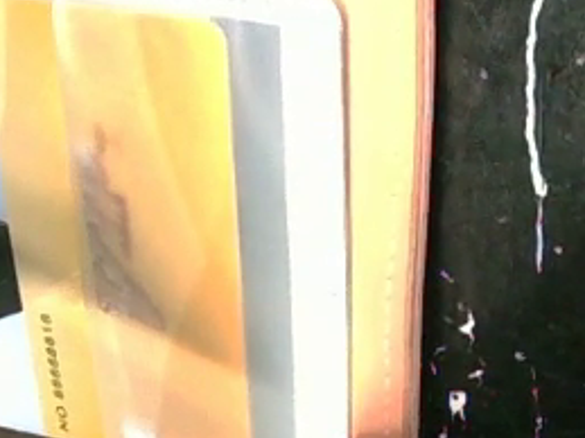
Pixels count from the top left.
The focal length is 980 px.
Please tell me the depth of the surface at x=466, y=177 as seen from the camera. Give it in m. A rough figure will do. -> 0.13 m.
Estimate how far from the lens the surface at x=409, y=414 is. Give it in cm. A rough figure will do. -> 14 cm.
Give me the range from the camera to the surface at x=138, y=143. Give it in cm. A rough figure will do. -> 16 cm.
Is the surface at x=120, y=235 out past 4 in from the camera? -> Yes.
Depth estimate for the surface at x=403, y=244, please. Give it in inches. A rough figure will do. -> 5 in.
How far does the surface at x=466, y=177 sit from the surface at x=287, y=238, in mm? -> 30 mm.
